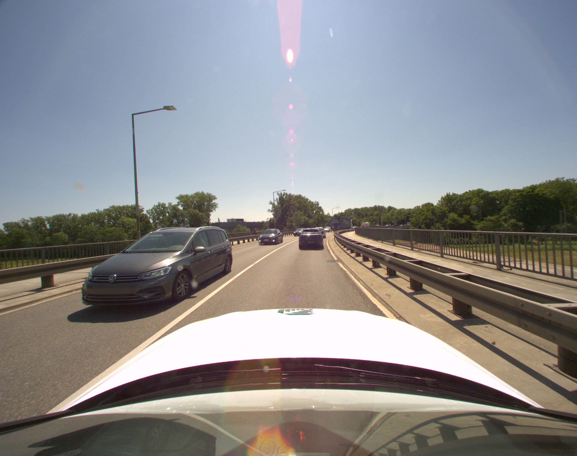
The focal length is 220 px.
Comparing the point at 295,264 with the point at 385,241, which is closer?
the point at 295,264

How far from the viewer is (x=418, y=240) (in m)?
9.70

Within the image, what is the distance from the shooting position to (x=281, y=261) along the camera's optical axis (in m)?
9.80

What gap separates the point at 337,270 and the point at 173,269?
496 cm

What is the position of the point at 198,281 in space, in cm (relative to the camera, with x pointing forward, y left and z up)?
(541, 235, -137)

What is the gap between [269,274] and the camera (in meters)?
7.24

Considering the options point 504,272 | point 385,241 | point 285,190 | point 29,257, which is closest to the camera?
point 504,272

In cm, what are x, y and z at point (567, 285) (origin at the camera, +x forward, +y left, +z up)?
(412, -524, -111)

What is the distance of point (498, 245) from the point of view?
18.5 ft

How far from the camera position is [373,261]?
7.27 meters

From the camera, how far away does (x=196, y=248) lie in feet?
18.6

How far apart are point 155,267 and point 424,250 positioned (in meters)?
10.2

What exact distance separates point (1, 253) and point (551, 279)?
1477cm

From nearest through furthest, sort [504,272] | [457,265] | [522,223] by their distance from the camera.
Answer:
[504,272], [457,265], [522,223]

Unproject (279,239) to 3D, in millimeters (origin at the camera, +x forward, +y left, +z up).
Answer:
(20463, 1277, -1214)

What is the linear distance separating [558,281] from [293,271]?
6173mm

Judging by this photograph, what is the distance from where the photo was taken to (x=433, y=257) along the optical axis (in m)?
7.89

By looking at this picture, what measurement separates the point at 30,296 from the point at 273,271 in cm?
607

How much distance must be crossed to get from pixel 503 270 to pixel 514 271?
0.69 ft

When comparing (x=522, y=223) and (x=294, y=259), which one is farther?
(x=522, y=223)

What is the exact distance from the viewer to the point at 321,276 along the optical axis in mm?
6583

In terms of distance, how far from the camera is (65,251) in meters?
8.52

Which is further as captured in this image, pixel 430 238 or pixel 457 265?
pixel 430 238
